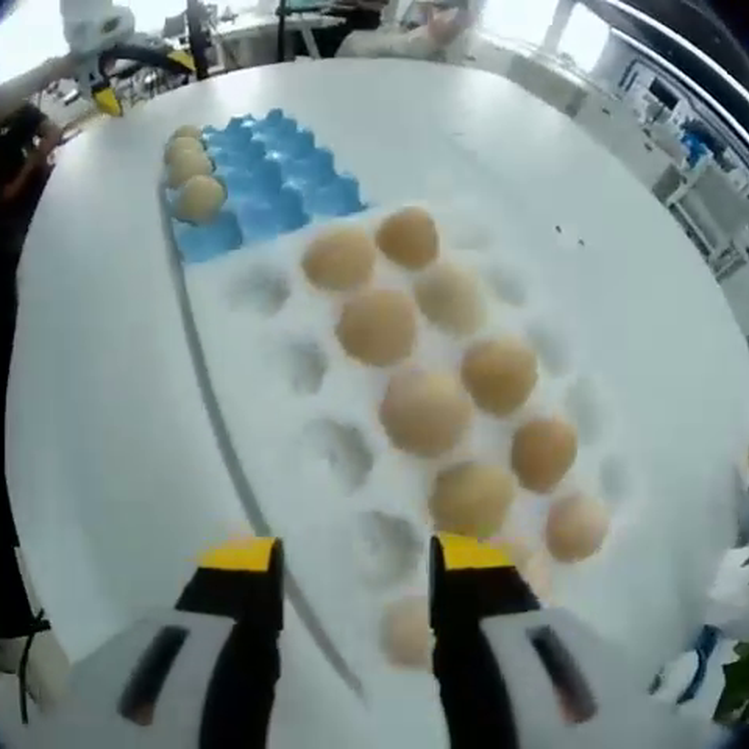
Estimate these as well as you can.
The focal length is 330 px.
> The delivered egg near column 426, row 406 or the blue egg tray: which one is farther away from the camera? Use a full sentence.
In terms of distance to the camera, between the delivered egg near column 426, row 406 and the blue egg tray the larger belongs to the blue egg tray.
> How much is the width of the delivered egg near column 426, row 406? Use a full sentence.
For the delivered egg near column 426, row 406, the width is 0.043 m.
> Give an estimate of the distance between the delivered egg near column 426, row 406 and the blue egg tray near column 281, row 180. Use a full sentence.
The blue egg tray near column 281, row 180 lies at a distance from the delivered egg near column 426, row 406 of about 0.206 m.
